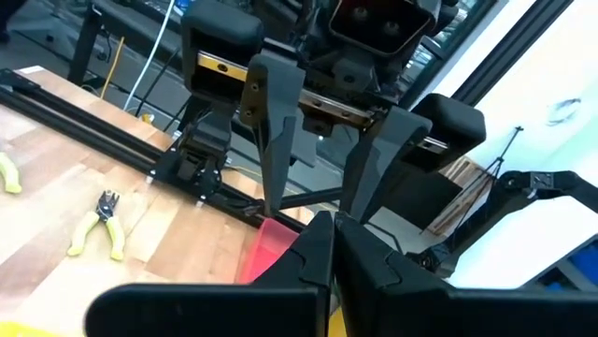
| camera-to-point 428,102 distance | 192 mm |
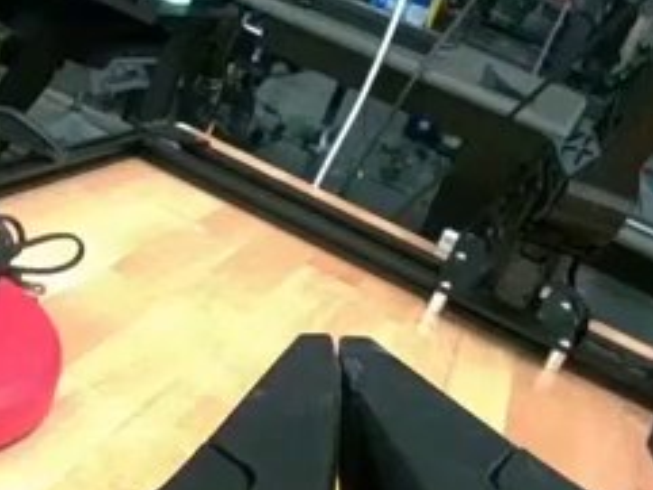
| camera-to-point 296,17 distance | 1162 mm |
